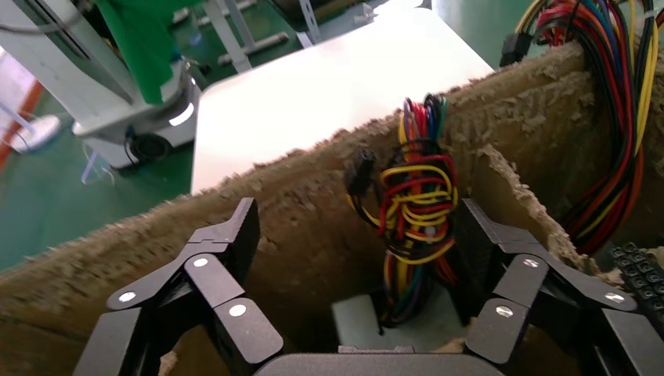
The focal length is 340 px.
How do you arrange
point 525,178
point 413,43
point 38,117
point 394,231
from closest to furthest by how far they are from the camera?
point 394,231
point 525,178
point 413,43
point 38,117

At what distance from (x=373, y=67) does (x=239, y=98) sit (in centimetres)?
30.3

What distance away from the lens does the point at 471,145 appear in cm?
19.2

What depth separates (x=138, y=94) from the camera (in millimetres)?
1712

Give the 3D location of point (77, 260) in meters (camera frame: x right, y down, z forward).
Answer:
(-0.145, 0.039, 0.191)

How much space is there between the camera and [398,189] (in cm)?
17.0

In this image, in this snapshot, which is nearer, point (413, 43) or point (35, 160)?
point (413, 43)

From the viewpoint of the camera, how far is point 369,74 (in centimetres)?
68.8

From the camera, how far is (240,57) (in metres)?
1.311

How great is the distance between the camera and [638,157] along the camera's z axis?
17.1 centimetres

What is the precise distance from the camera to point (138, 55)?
3.645 ft

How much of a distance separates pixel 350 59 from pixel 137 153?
1.481m

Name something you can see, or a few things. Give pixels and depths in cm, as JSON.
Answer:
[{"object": "power supply", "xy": [368, 321], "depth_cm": 23.8}]

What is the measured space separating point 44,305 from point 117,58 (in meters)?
1.876

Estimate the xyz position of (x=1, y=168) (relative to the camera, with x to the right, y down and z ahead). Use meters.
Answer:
(-2.271, -0.163, 2.312)

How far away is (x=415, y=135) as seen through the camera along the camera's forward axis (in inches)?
6.34

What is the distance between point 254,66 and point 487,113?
87.81 inches

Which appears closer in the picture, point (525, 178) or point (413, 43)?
point (525, 178)
